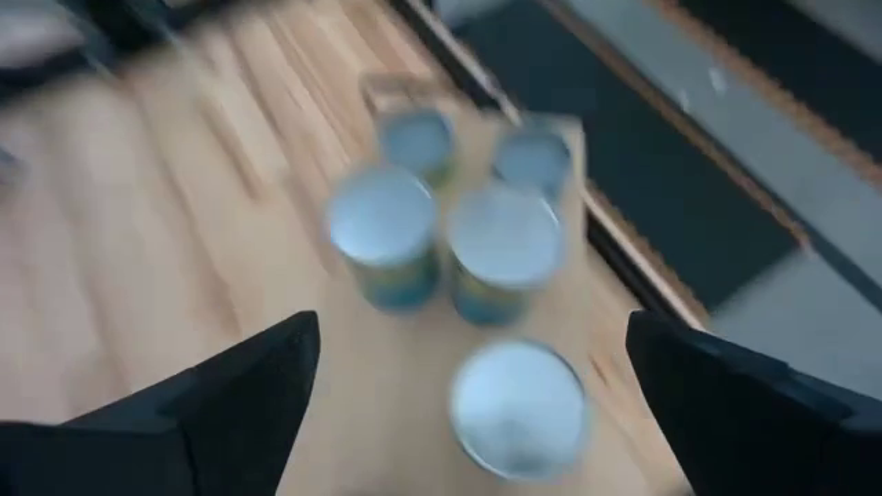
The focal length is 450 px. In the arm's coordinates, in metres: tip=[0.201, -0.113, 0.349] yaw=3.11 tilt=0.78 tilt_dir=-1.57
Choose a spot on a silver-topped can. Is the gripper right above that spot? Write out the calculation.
Silver-topped can: pixel (518, 400)
Going straight down, the gripper lands at: (468, 393)
Error right in the image ≈ 0.025 m
Error up in the image ≈ -0.003 m
Image right, in the arm's axes = (cos(yaw), sin(yaw)) = (cos(3.11), sin(3.11)) = (-1.000, 0.032)
Image up, in the arm's axes = (-sin(yaw), cos(yaw)) = (-0.032, -1.000)
Move = error right · image right + error up · image up = 0.025 · (-1.000, 0.032) + (-0.003) · (-0.032, -1.000) = (-0.025, 0.004) m
New position = tip + move = (0.201, -0.113) + (-0.025, 0.004) = (0.176, -0.109) m
Distance to move = √((-0.025)² + 0.004²) = 0.025 m
Lined up (within 0.02 m)? 0.025 ≥ 0.02, so no
